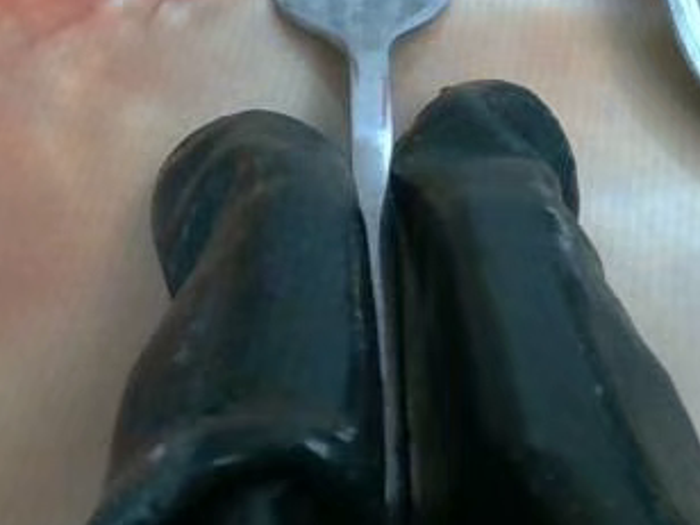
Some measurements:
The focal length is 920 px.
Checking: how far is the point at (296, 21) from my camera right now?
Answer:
I'd say 0.11m.
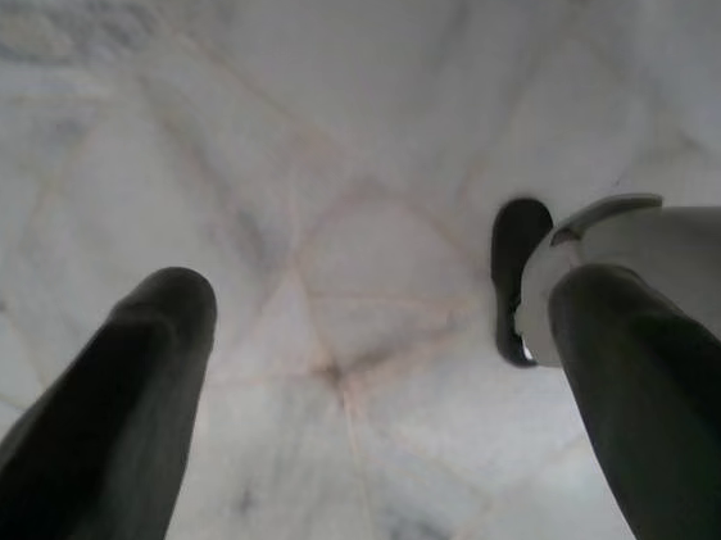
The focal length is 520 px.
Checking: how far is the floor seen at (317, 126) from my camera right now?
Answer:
I'd say 0.59m.
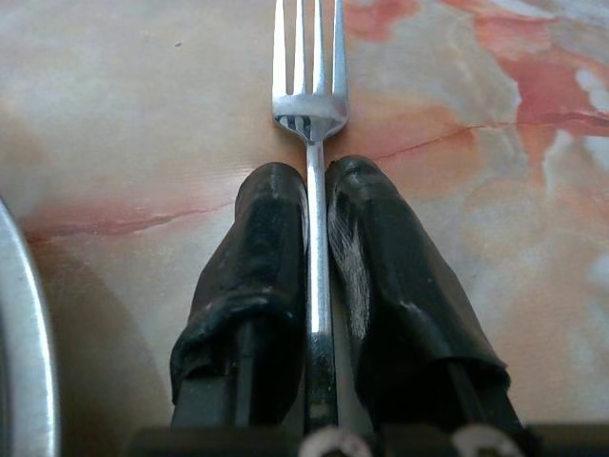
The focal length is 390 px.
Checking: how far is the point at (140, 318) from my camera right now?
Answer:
I'd say 0.09m.
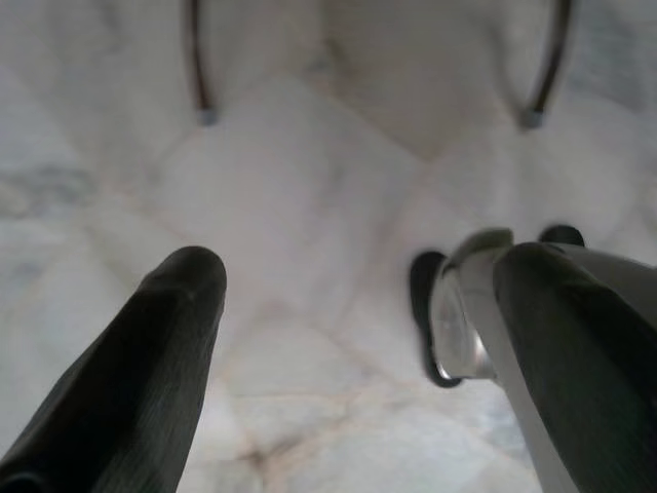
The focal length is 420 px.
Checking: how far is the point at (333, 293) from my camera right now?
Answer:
I'd say 0.59m.
